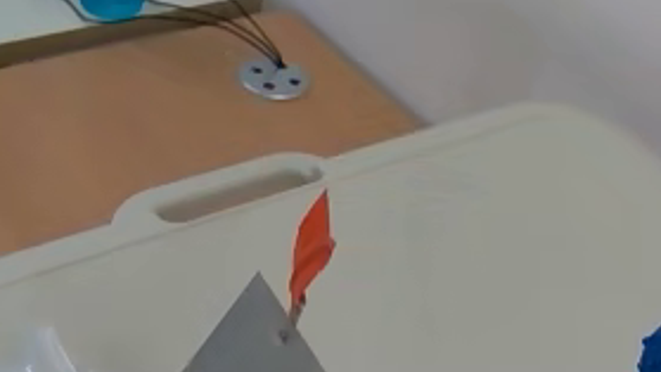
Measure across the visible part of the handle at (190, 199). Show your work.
True size ≈ 12.6 cm
Opposite edges: (115, 221), (323, 161)
Size in pixels = sqrt((323 - 115)^2 + (221 - 161)^2) = 216 px
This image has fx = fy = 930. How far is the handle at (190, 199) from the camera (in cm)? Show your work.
Depth = focal length * true size / size in pixels = 930 * 12.6 / 216 = 54.2 cm
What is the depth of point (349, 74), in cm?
100.1
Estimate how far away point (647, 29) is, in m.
0.724
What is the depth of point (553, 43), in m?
0.801
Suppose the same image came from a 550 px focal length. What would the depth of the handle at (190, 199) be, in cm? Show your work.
Depth = focal length * true size / size in pixels = 550 * 12.6 / 216 = 32.1 cm
